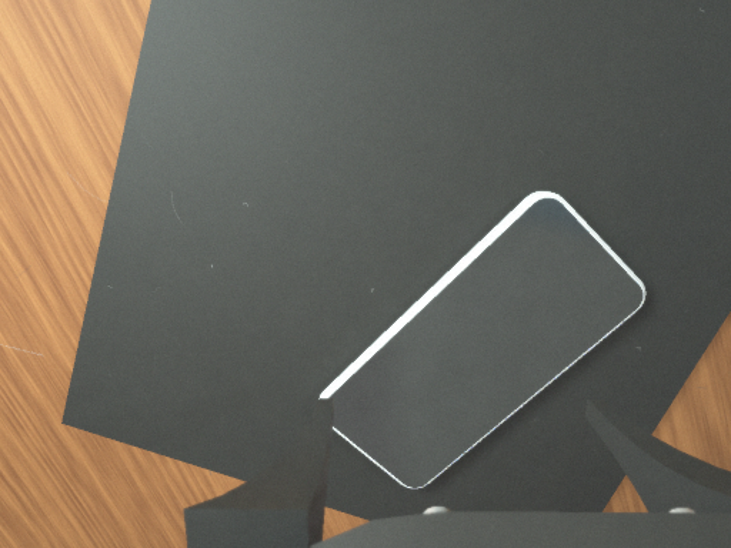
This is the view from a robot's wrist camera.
**Question:** Give me the depth of the point at column 46, row 348. Tell me briefly.
**Answer:** About 240 millimeters from the camera.

**Question:** Need depth of the phone at pixel column 484, row 340 from the camera. Answer in a sentence.
**Answer:** That's 222 millimeters.

**Question:** In this image, is the point at column 49, row 427 over 440 millimeters away from the camera?
**Answer:** No

**Question:** What's the camera depth reading for the point at column 687, row 434? Tell me briefly.
**Answer:** 246 millimeters.

**Question:** Find the distance between the phone at pixel column 484, row 340 and the point at column 220, row 311. Tell me briefly.
**Answer:** Around 125 millimeters, point to point.

**Question:** How far off is the point at column 194, row 220 from whoever took this picture? Tell me briefly.
**Answer:** 217 millimeters from the camera.

